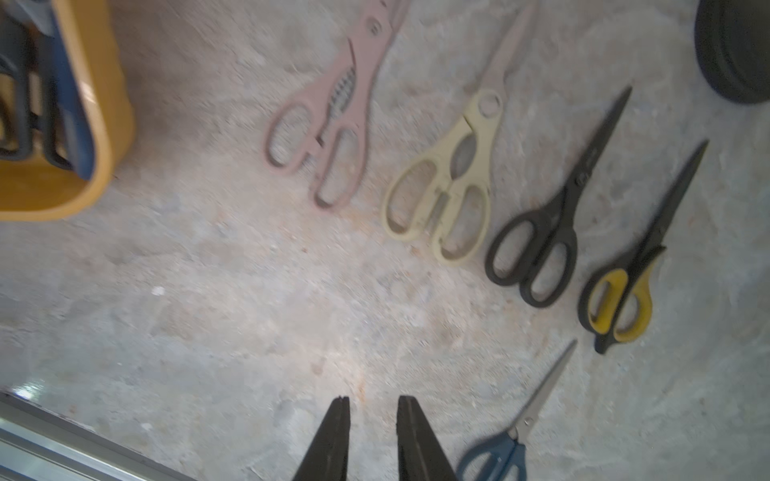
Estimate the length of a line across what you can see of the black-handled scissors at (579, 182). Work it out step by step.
Actual size ≈ 14.9 cm
Edges: (518, 283), (620, 116)
Size in pixels = √((620 - 518)² + (283 - 116)²) = 196 px
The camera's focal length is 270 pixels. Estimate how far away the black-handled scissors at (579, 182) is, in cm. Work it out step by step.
Distance = focal length · actual size / size in pixels = 270 · 14.9 / 196 = 20.5 cm
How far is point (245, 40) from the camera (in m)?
0.194
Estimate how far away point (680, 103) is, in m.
0.221
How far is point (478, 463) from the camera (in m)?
0.251
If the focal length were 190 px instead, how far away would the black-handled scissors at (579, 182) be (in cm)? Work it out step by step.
Distance = focal length · actual size / size in pixels = 190 · 14.9 / 196 = 14.4 cm
